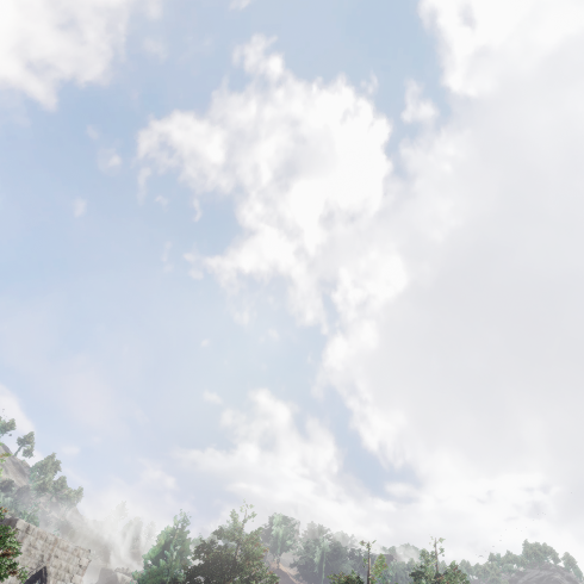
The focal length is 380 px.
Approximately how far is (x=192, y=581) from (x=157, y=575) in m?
6.90

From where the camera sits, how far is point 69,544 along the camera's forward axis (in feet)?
69.9

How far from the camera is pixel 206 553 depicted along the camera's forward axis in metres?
18.7

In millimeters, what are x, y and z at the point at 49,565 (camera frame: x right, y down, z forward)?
(-13274, 15024, 19959)

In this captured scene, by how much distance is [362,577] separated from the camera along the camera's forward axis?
65.3 m

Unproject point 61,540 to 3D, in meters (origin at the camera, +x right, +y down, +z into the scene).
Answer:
(-13.16, 14.24, 20.88)

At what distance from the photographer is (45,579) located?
19.8 m

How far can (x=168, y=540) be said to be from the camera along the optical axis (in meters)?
34.5

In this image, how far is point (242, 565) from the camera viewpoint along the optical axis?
56.8ft

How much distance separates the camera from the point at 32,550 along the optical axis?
764 inches

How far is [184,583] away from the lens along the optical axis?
60.4 ft

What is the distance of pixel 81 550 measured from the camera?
21.9 metres

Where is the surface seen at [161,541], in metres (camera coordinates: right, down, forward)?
(-12.00, 23.00, 33.77)
